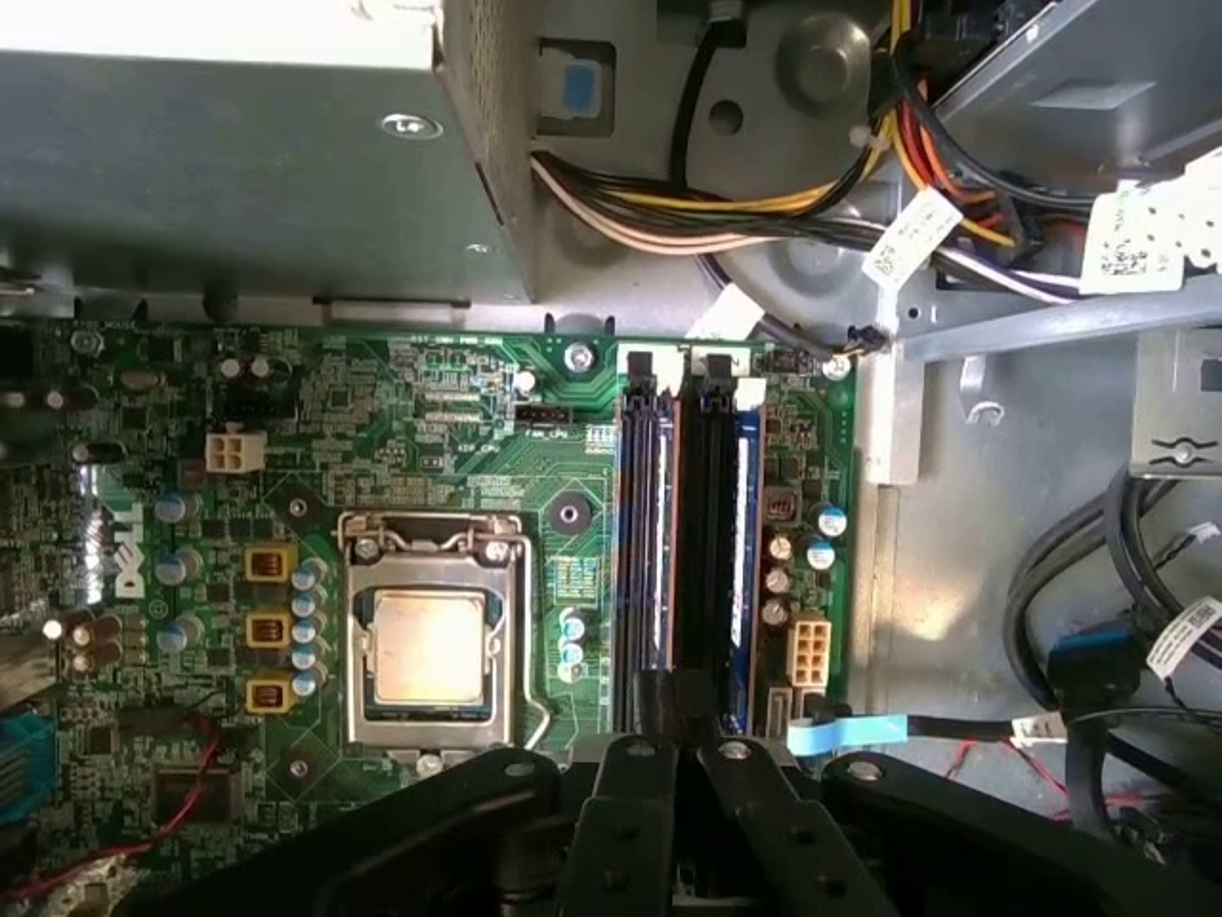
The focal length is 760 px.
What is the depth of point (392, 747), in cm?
21.3
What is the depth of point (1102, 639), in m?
0.231
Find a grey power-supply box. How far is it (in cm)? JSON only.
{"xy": [212, 153], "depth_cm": 8.9}
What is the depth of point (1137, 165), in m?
0.193
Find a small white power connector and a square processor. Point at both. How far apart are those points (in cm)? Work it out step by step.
Small white power connector: pixel (806, 656), depth ≈ 20.9 cm
Square processor: pixel (436, 648), depth ≈ 20.8 cm
Gap across the image ≈ 10.3 cm
Depth gap = 20.9 − 20.8 = 0.1 cm
Distance = √(gap across the image² + depth gap²) = √(10.3² + 0.1²) = 10.3 cm
